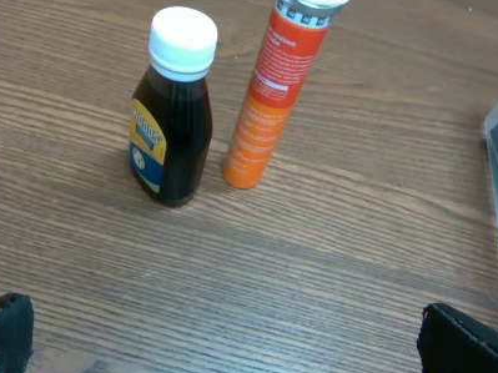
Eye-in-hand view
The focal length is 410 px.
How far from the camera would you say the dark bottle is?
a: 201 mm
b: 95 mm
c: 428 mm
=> a
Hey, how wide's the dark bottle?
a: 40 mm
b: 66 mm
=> a
